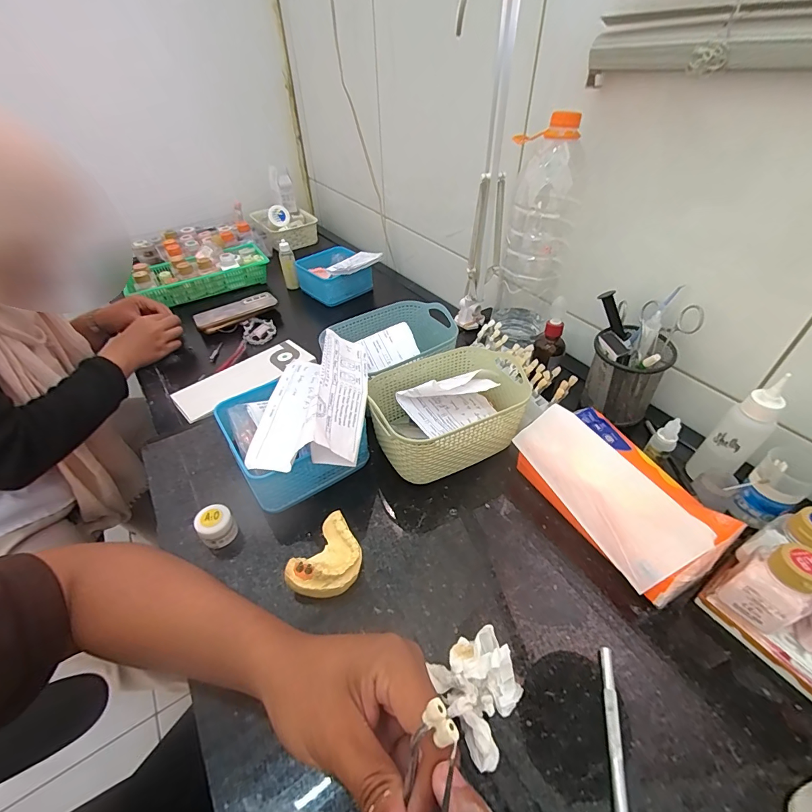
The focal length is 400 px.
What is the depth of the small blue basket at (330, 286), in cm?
89.5
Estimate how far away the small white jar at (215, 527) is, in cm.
38.6
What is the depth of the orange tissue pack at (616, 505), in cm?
38.2
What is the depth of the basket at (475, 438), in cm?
45.8
